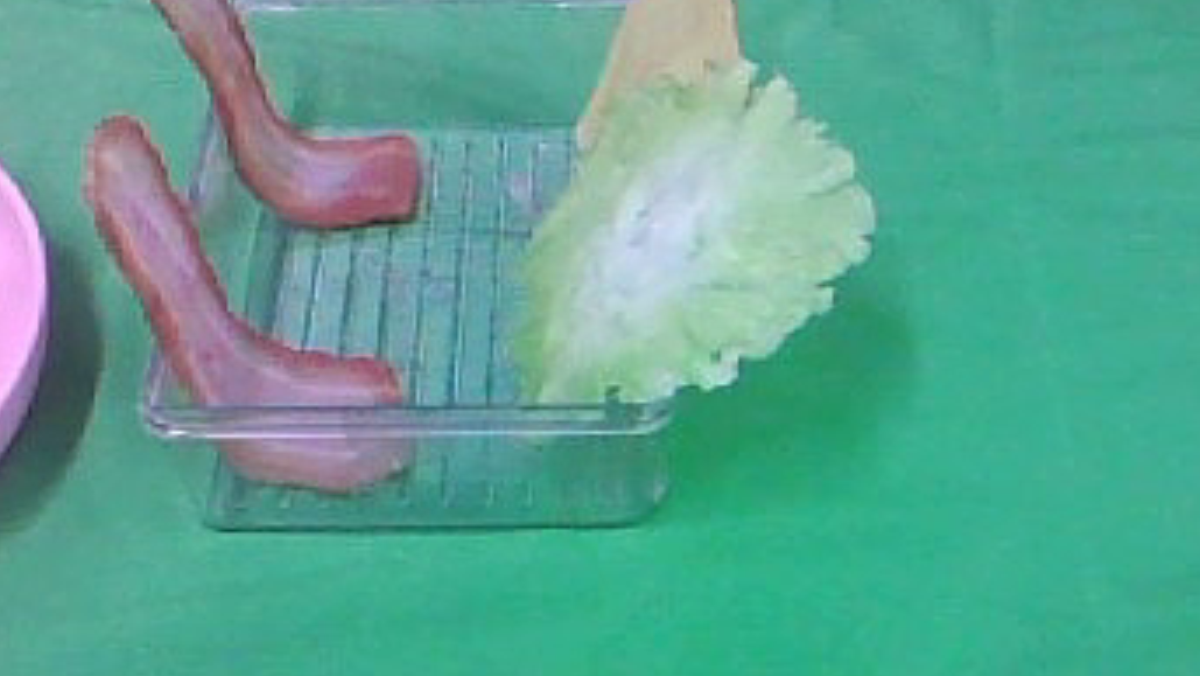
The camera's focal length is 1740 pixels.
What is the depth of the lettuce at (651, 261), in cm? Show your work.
Real size ≈ 10.1 cm
Edges: (519, 367), (819, 127)
Size in pixels = √((819 − 519)² + (367 − 127)²) = 384 px
Distance from the camera = focal length × real size / size in pixels = 1740 × 10.1 / 384 = 45.8 cm
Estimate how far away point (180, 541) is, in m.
0.457
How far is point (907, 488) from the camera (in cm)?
46.7
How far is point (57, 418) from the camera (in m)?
0.486
